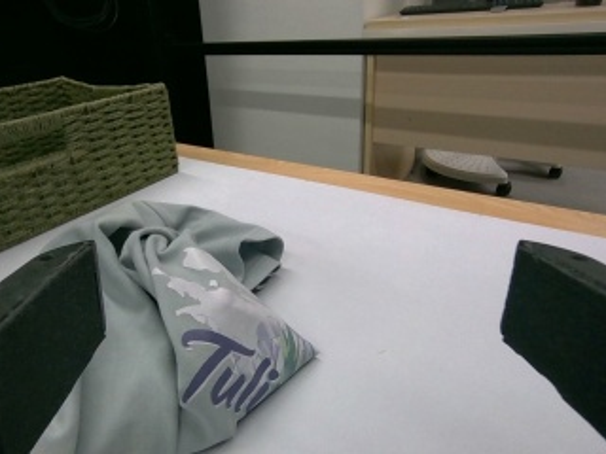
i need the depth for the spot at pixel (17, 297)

Approximately 6.2 centimetres.

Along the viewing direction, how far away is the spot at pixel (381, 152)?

Approximately 167.7 centimetres.

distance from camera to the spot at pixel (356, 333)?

Approximately 27.6 centimetres.

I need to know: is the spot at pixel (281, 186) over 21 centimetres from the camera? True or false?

True.

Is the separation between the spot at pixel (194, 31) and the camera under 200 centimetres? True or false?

True.

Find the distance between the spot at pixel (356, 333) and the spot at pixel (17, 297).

Approximately 23.6 centimetres.

